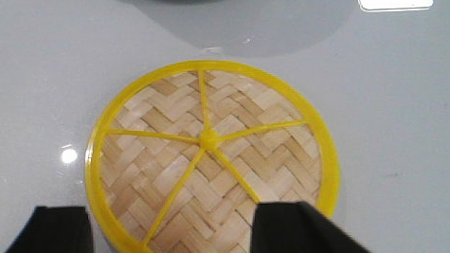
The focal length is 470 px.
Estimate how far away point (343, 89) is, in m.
0.465
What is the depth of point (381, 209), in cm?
39.4
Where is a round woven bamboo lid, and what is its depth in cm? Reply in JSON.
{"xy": [204, 141], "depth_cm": 39.4}
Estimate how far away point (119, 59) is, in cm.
50.8
